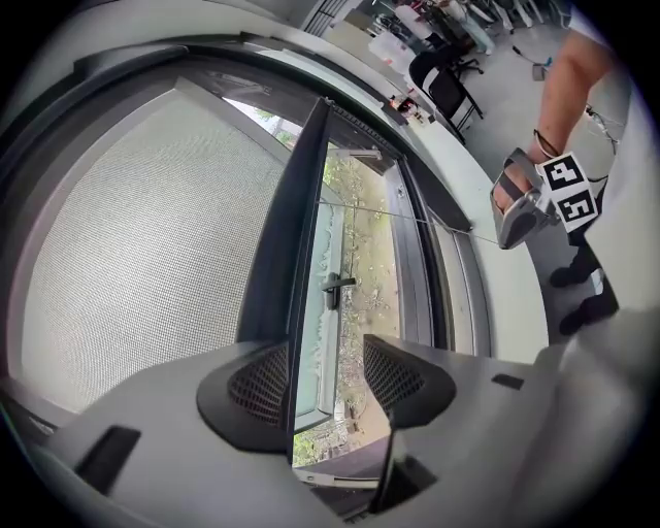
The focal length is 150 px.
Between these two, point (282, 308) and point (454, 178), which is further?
point (454, 178)

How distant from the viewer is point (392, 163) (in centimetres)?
46.3

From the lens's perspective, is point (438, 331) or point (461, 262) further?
point (461, 262)

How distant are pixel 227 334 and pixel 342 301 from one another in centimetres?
34.6

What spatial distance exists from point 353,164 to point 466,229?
2.648 feet

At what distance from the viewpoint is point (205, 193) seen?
0.277 meters

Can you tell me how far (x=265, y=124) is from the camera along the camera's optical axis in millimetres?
383

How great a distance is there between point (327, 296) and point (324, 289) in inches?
1.10

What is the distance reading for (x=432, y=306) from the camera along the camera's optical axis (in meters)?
0.251

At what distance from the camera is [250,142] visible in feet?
1.282

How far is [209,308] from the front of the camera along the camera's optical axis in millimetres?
251

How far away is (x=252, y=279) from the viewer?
11.0 centimetres

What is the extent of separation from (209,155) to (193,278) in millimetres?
309

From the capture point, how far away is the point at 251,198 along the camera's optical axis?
37.0 cm

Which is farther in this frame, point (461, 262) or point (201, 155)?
point (461, 262)

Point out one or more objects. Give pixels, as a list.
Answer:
- grey mesh blind (135,237)

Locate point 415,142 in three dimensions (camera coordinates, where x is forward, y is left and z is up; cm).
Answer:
(126.7, -91.4, 126.7)

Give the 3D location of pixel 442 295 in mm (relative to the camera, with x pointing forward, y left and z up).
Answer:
(251, -216, -61)
